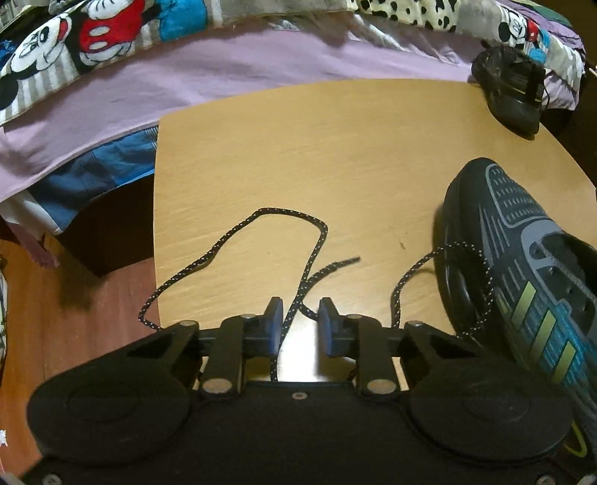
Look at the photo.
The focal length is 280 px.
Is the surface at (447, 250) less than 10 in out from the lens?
yes
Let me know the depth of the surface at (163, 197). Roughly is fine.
approximately 9 in
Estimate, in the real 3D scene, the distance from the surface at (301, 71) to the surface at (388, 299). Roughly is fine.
approximately 14 in
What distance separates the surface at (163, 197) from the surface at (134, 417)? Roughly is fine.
approximately 8 in
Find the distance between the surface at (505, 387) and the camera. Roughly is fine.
approximately 2 in
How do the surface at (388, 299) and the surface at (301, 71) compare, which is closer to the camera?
the surface at (388, 299)
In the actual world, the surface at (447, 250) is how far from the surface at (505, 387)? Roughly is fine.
approximately 6 in
